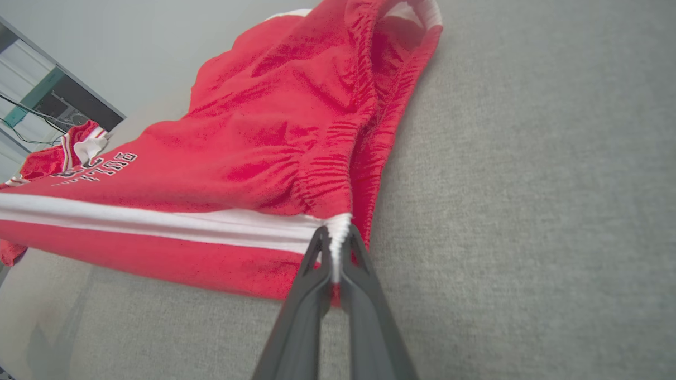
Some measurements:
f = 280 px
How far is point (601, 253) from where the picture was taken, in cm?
Depth: 8.9 centimetres.
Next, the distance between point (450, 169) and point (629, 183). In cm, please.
The distance is about 6.2 centimetres.
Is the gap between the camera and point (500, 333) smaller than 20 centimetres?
Yep.
